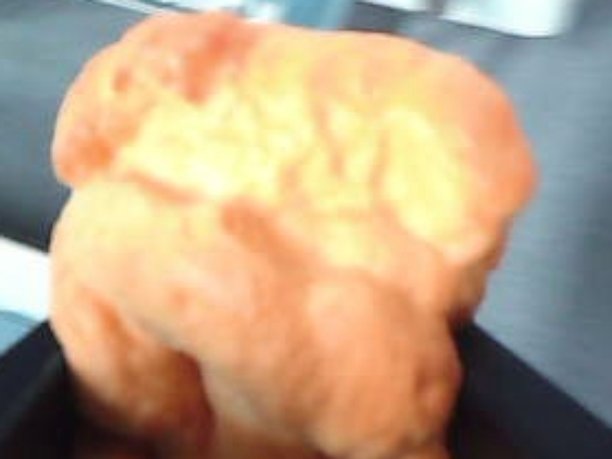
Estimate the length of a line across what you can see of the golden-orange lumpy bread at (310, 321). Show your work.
Real span ≈ 3.9 cm
Edges: (52, 315), (460, 325)
Apparent span = √((460 - 52)² + (325 - 315)²) = 408 px
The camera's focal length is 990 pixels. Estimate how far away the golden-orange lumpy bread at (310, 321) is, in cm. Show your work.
Distance = focal length · real span / apparent span = 990 · 3.9 / 408 = 9.5 cm
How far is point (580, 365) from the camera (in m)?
0.297
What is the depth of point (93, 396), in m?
0.095
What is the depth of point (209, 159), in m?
0.091
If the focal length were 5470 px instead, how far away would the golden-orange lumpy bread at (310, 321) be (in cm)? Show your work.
Distance = focal length · real span / apparent span = 5470 · 3.9 / 408 = 52.3 cm
